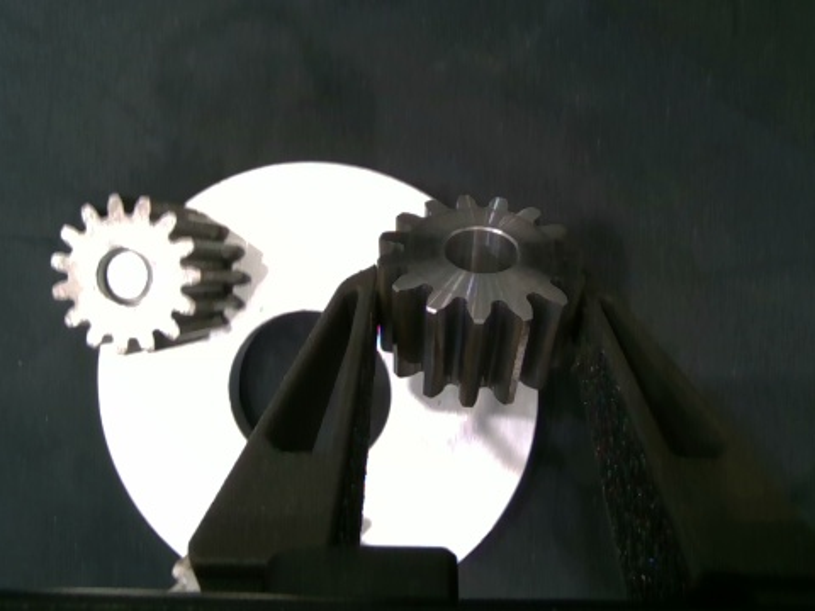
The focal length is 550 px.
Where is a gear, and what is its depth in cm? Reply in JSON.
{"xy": [150, 280], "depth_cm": 14.0}
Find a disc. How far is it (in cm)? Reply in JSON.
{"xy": [304, 213], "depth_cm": 16.4}
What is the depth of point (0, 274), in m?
0.185
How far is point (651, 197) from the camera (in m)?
0.168
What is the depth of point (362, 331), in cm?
9.7
